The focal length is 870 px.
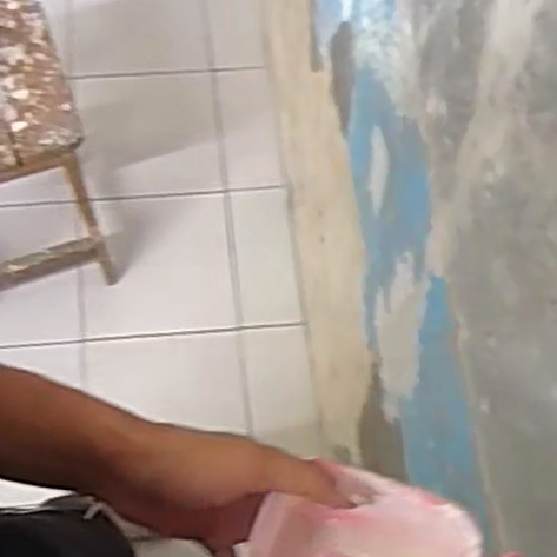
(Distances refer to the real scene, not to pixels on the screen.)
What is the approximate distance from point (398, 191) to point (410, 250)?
73 millimetres

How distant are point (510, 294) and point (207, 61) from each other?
1.354 meters

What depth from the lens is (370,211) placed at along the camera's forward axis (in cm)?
108.9

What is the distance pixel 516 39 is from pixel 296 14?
1207mm

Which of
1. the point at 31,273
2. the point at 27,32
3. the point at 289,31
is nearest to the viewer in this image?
the point at 27,32

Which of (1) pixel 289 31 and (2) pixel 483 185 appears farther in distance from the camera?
(1) pixel 289 31

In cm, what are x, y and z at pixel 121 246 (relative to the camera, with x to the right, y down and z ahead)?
(-31.8, -6.4, 176.0)

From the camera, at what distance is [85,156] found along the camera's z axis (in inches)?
72.82

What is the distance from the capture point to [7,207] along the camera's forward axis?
1743 millimetres

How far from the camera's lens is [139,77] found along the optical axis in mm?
1919

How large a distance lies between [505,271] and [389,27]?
0.385 meters

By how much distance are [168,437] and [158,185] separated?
1405mm

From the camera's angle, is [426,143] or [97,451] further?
[426,143]

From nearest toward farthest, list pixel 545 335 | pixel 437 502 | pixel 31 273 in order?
1. pixel 437 502
2. pixel 545 335
3. pixel 31 273

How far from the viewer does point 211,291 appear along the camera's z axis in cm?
173.1

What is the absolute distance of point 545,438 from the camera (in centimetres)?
65.6

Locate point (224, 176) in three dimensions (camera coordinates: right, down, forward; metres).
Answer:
(-0.114, -0.213, 1.827)

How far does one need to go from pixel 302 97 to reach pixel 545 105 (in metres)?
1.161

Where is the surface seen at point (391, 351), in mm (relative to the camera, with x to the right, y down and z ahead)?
(135, 88, 1055)

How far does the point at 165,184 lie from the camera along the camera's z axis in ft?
5.989

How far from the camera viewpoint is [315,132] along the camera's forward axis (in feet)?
5.476

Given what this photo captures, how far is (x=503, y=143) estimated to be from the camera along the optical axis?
67.6cm

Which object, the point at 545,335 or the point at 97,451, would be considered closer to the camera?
the point at 97,451
